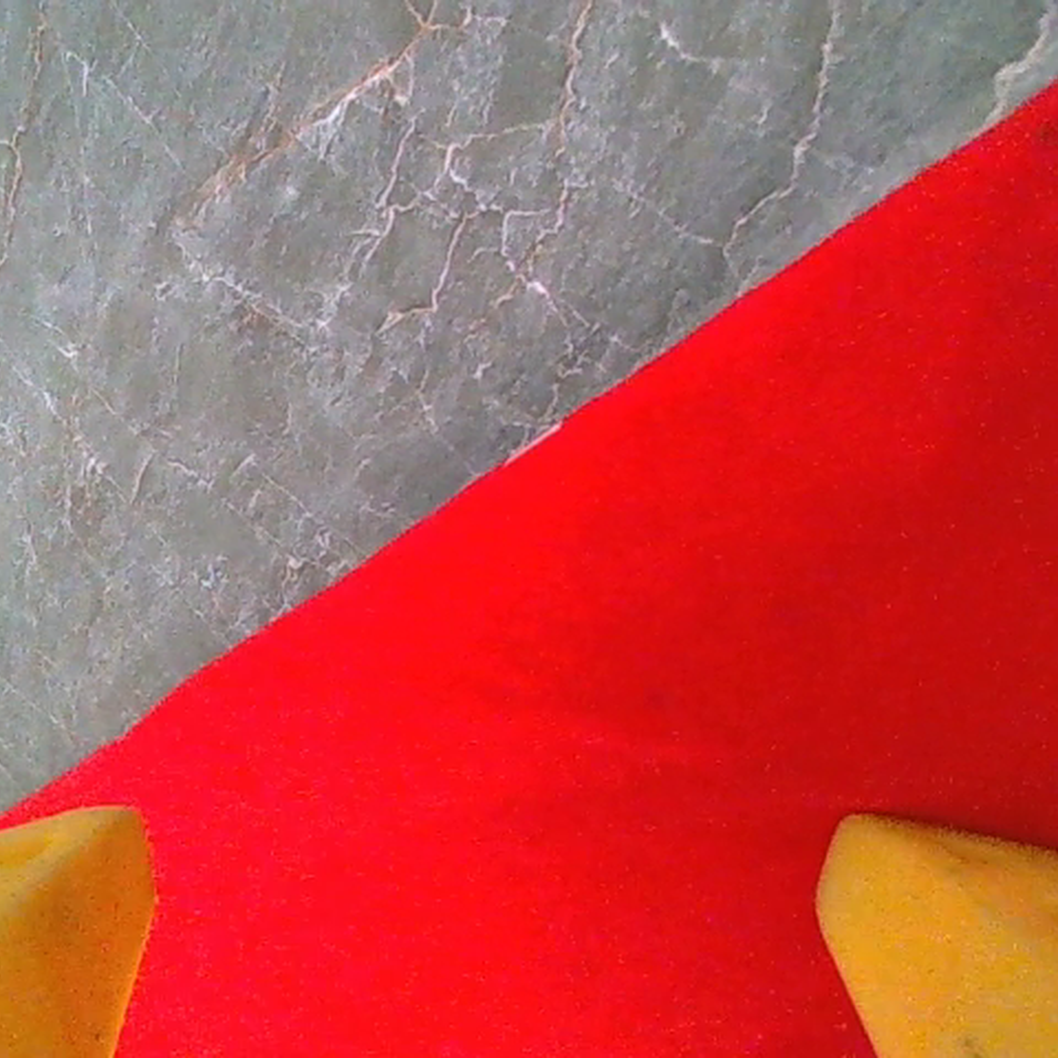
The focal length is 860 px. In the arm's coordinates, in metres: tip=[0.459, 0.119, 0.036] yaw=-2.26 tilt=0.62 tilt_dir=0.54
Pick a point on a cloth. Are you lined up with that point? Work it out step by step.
Cloth: pixel (706, 662)
Where the gripper would land if lowered vertically: (562, 785)
Gap right in the picture ≈ 0.017 m
Gap up in the picture ≈ 0.020 m
Picture right, in the arm's axes = (cos(yaw), sin(yaw)) = (cos(-2.26), sin(-2.26)) = (-0.636, -0.772)
Picture up, in the arm's axes = (-sin(yaw), cos(yaw)) = (0.772, -0.636)
Move = gap right · picture right + gap up · picture up = 0.017 · (-0.636, -0.772) + 0.020 · (0.772, -0.636) = (0.005, -0.026) m
Target = tip + move = (0.459, 0.119) + (0.005, -0.026) = (0.464, 0.093) m
Distance to move = √(0.005² + (-0.026)²) = 0.026 m
Lined up (within 0.02 m)? 0.026 ≥ 0.02, so no
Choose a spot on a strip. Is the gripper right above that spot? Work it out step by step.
Strip: pixel (706, 596)
Where the gripper would land if lowered vertically: (562, 785)
Gap right in the picture ≈ 0.016 m
Gap up in the picture ≈ 0.028 m
Picture right, in the arm's axes = (cos(yaw), sin(yaw)) = (cos(-2.26), sin(-2.26)) = (-0.636, -0.772)
Picture up, in the arm's axes = (-sin(yaw), cos(yaw)) = (0.772, -0.636)
Move = gap right · picture right + gap up · picture up = 0.016 · (-0.636, -0.772) + 0.028 · (0.772, -0.636) = (0.011, -0.030) m
Target = tip + move = (0.459, 0.119) + (0.011, -0.030) = (0.470, 0.089) m
Distance to move = √(0.011² + (-0.030)²) = 0.032 m
Lined up (within 0.02 m)? 0.032 ≥ 0.02, so no
